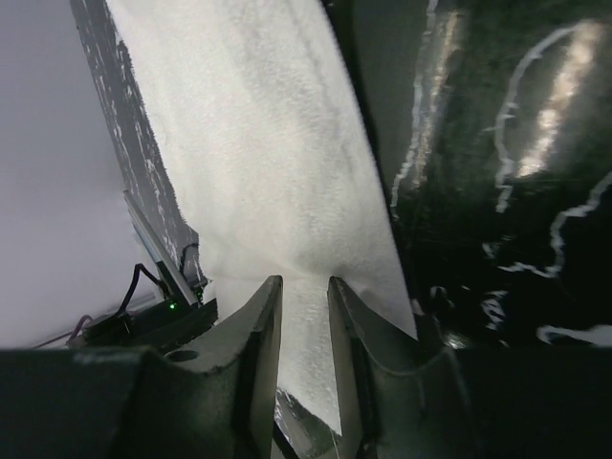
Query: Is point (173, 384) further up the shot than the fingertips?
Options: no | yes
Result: no
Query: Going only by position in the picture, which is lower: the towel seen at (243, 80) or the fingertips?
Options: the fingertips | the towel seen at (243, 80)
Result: the fingertips
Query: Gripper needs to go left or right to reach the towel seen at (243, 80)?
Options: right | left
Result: left
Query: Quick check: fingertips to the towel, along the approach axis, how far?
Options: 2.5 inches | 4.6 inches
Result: 2.5 inches
